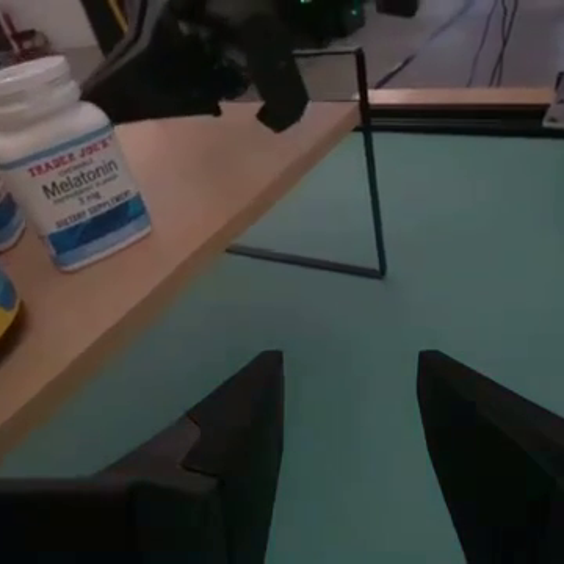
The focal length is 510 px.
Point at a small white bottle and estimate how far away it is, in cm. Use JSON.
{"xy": [55, 149], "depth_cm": 21.4}
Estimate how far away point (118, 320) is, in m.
0.209
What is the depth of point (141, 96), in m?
0.264
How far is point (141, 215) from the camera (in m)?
0.251
